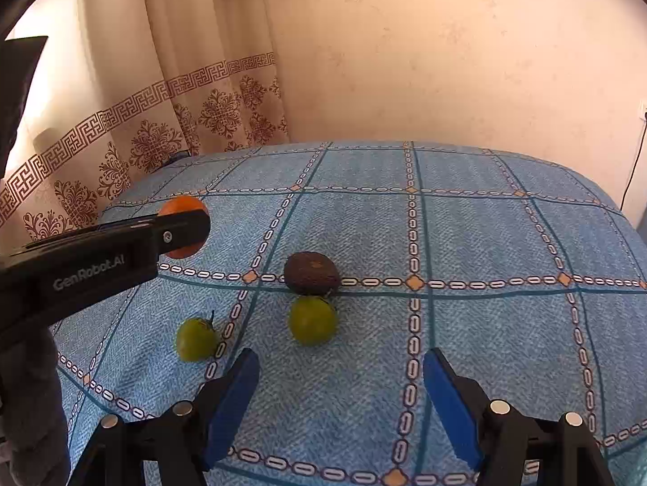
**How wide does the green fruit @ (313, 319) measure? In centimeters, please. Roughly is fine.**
Roughly 3 cm.

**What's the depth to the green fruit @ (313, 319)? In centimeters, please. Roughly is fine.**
Roughly 16 cm.

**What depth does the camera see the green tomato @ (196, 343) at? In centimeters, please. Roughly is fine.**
Roughly 16 cm.

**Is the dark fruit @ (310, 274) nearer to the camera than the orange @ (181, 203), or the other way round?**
The orange.

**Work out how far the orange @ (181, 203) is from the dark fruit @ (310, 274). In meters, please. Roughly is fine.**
Roughly 0.09 m.

